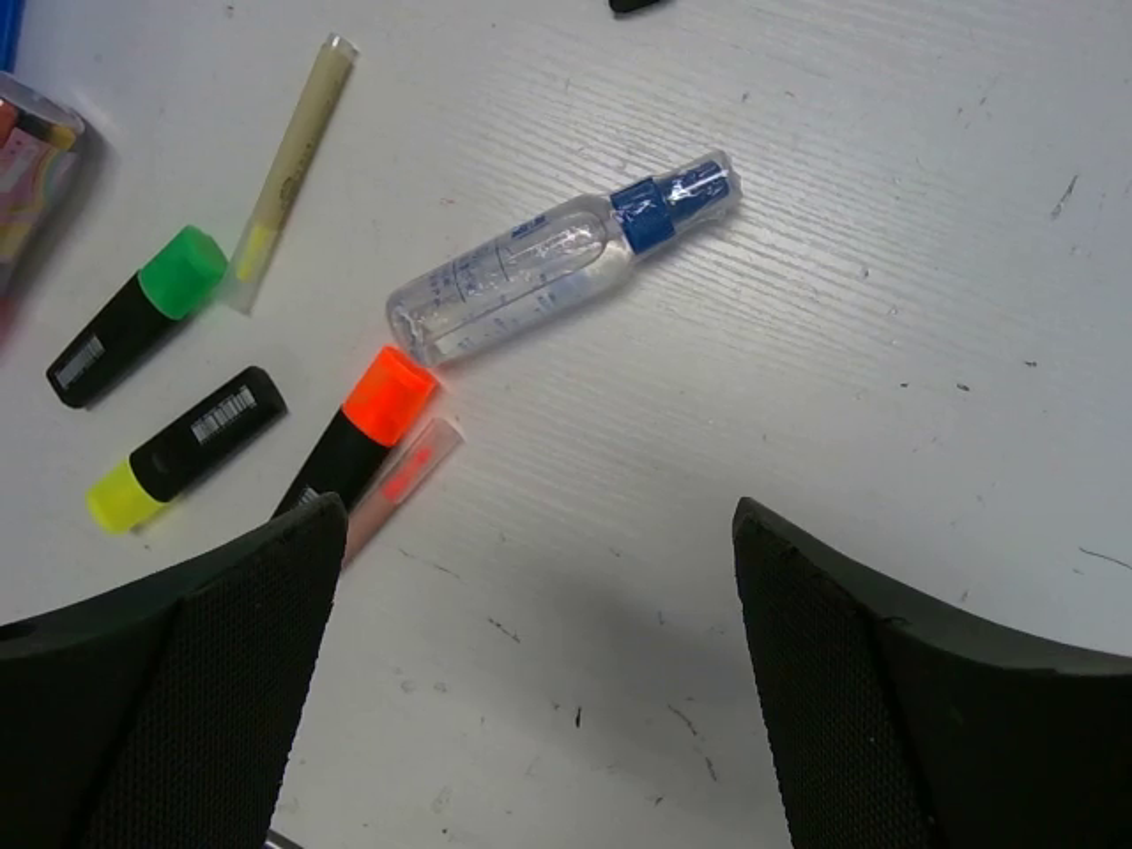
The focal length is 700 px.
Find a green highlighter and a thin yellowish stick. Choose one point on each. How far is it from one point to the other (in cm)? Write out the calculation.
Green highlighter: pixel (133, 319), depth ≈ 29.7 cm
Thin yellowish stick: pixel (287, 168), depth ≈ 28.1 cm
Offset in the image plane ≈ 9.4 cm
Depth offset = 29.7 - 28.1 = 1.6 cm
Distance = √(offset in the image plane² + depth offset²) = √(9.4² + 1.6²) = 9.5 cm
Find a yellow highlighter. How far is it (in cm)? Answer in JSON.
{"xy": [186, 451], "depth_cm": 29.8}
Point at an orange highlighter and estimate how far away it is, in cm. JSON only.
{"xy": [363, 425], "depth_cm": 27.5}
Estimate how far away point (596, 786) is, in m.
0.285
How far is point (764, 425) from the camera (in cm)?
25.5
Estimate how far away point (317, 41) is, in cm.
28.1
